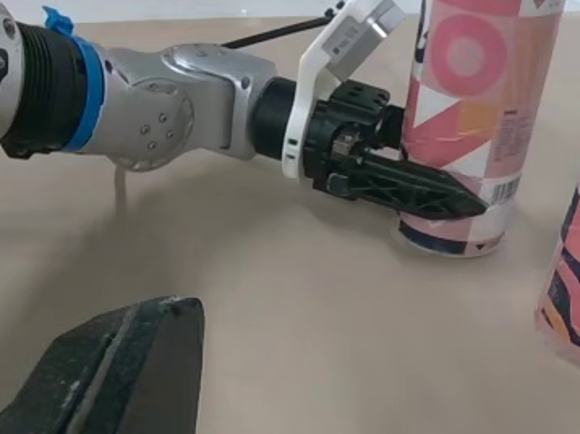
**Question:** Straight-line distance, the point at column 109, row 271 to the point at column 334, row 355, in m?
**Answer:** about 0.12 m

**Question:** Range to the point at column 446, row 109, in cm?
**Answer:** about 32 cm

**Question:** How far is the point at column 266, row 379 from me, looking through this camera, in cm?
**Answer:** about 27 cm

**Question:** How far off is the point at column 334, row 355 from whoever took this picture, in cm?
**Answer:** about 29 cm

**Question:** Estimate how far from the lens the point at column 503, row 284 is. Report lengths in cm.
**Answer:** about 34 cm

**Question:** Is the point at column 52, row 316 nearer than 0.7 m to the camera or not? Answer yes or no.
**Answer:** yes

